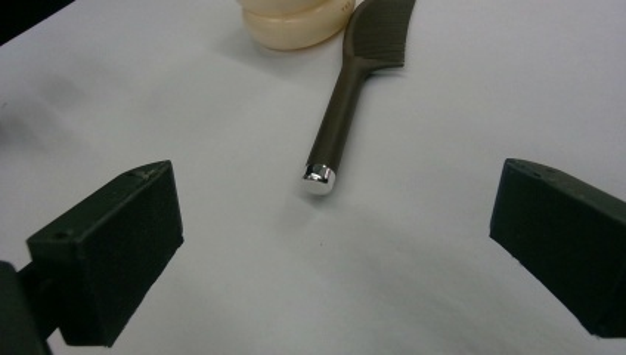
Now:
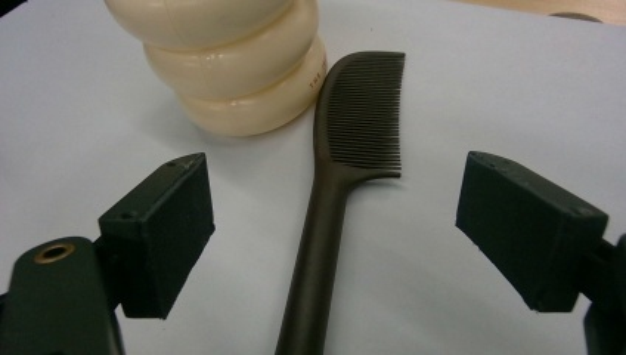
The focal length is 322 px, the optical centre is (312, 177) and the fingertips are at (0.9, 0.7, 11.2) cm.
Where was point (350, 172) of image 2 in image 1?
[367, 63]
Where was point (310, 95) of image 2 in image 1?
[343, 18]
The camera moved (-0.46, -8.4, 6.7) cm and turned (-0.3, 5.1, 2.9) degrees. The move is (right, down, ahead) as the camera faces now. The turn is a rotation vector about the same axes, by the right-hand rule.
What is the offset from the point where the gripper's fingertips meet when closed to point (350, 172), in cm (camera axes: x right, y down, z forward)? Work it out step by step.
In image 1: (367, 63)
Lens distortion: small
With the camera's turn undone = (367, 63) rotated by (0.3, -5.1, -2.9) degrees = (332, 60)
Parallax in y = 60 − 172 = -112 px
Pixels from centre = 60 − 177 = -117 px
Depth = (focal length × move down − pixels from centre × move ahead) ÷ parallax = (322 × (-8.4) − (-117) × 6.7) ÷ (-112) = (-2704.8 − (-783.9)) ÷ (-112) = -1920.9 ÷ (-112) = 17.2 cm
Right of the camera = (x − centre x) × depth ÷ focal length = (350 − 312) × 17.2 ÷ 322 = 2.0 cm
Down from the camera = (y − centre y) × depth ÷ focal length = (172 − 177) × 17.2 ÷ 322 = -0.3 cm
Offset = (right, down, depth) − fingertips = (2.0, -0.3, 17.2) − (0.9, 0.7, 11.2) = (1.1, -1.0, 6.0) cm
Between the fingers? no
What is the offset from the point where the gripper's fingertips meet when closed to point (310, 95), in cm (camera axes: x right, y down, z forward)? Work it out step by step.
In image 1: (343, 18)
Lens distortion: small
With the camera's turn undone = (343, 18) rotated by (0.3, -5.1, -2.9) degrees = (306, 16)
Parallax in y = 16 − 95 = -79 px
Pixels from centre = 16 − 177 = -161 px
Depth = (focal length × move down − pixels from centre × move ahead) ÷ parallax = (322 × (-8.4) − (-161) × 6.7) ÷ (-79) = (-2704.8 − (-1078.7)) ÷ (-79) = -1626.1 ÷ (-79) = 20.6 cm
Right of the camera = (x − centre x) × depth ÷ focal length = (310 − 312) × 20.6 ÷ 322 = -0.1 cm
Down from the camera = (y − centre y) × depth ÷ focal length = (95 − 177) × 20.6 ÷ 322 = -5.2 cm
Offset = (right, down, depth) − fingertips = (-0.1, -5.2, 20.6) − (0.9, 0.7, 11.2) = (-1.0, -5.9, 9.4) cm
Between the fingers? no
